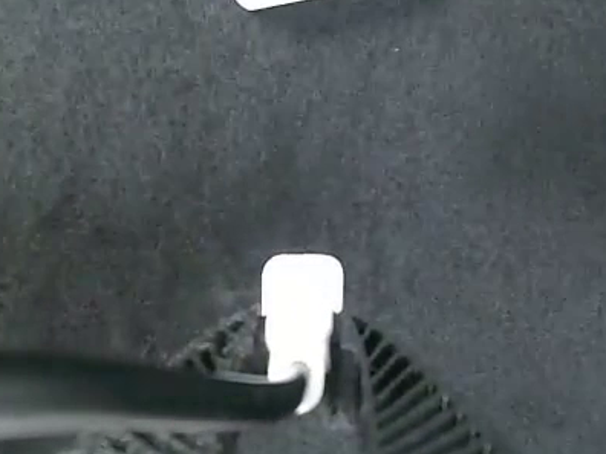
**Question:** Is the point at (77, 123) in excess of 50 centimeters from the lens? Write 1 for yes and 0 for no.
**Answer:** 0

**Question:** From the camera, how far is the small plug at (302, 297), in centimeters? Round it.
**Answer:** 12 centimeters

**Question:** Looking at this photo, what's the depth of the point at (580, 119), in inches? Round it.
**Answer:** 8 inches

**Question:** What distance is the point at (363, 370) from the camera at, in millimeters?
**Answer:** 110 millimeters

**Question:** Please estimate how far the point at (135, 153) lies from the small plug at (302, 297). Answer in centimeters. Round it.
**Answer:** 12 centimeters

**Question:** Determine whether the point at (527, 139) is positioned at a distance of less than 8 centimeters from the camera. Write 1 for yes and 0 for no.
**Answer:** 0

